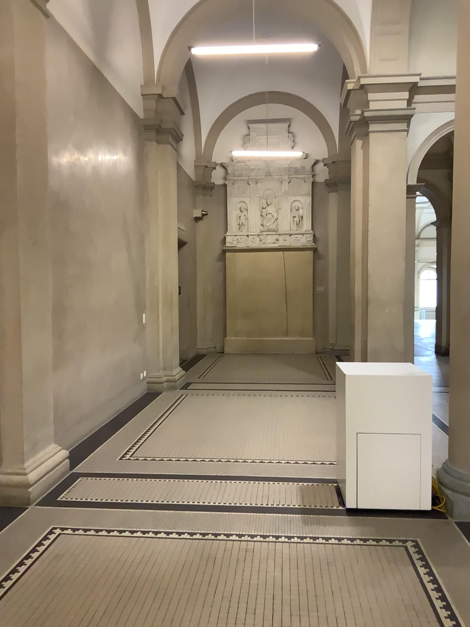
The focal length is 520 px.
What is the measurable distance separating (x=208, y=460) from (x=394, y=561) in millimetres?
2130

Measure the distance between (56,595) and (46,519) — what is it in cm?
97

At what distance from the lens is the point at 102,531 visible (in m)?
3.48

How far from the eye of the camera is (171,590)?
110 inches

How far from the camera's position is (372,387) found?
3719 mm

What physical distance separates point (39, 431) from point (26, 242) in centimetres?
153

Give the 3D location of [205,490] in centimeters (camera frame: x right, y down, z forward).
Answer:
(-23, 147, 418)

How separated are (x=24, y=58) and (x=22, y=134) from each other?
627 millimetres

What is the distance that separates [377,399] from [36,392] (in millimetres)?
2646

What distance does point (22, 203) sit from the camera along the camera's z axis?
3.96m

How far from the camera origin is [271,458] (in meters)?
4.86

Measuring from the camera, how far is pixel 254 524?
356cm

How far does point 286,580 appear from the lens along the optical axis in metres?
2.87

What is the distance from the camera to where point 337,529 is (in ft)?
11.4

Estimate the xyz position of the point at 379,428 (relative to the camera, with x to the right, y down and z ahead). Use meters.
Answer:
(1.04, 0.87, 3.72)

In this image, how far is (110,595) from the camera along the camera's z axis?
2.75 meters

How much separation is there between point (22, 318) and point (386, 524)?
3.04 m

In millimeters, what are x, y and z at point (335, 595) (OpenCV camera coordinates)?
(532, 1512, 2736)
